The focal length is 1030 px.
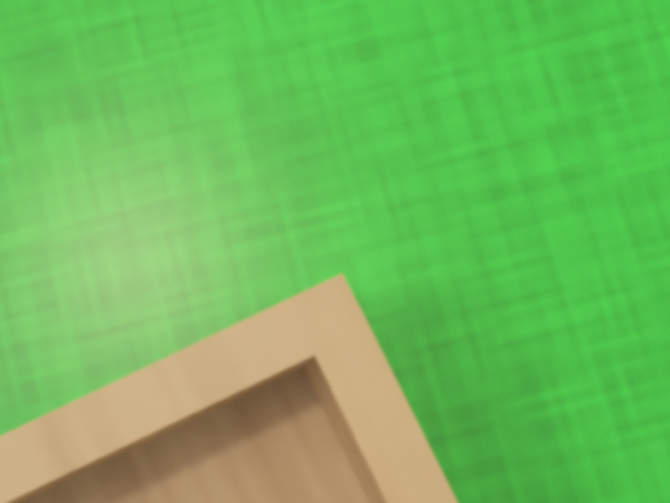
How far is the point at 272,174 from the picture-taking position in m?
0.172

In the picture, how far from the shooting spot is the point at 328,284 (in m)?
0.135

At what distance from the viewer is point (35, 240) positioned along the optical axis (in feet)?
0.547

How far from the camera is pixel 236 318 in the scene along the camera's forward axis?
0.549 feet

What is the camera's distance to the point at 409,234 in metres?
0.172
